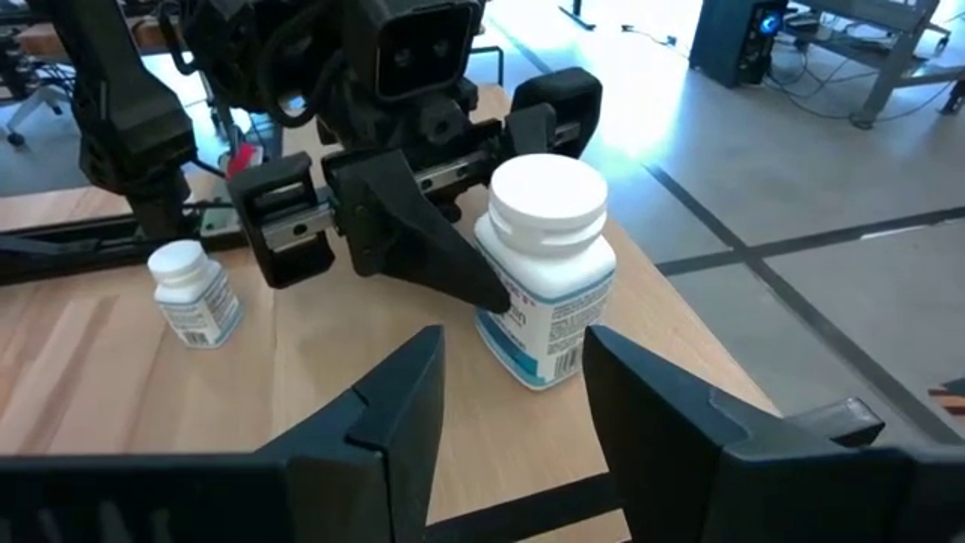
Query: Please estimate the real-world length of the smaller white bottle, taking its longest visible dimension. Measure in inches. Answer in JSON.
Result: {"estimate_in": 3.6}
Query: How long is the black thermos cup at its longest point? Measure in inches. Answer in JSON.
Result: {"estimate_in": null}
